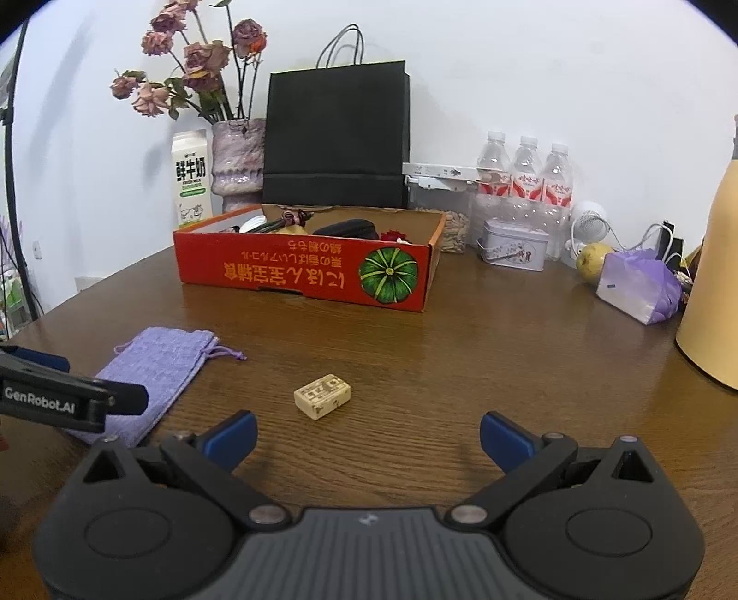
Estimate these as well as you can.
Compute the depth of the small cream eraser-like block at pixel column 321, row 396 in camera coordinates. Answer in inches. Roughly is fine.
I'd say 8 inches.

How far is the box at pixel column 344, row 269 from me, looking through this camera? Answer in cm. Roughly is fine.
34 centimetres.

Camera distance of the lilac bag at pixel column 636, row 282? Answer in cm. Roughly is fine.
The camera is 35 centimetres from the lilac bag at pixel column 636, row 282.

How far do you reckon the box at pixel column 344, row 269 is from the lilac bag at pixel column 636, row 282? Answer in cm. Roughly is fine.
Somewhere around 38 centimetres.

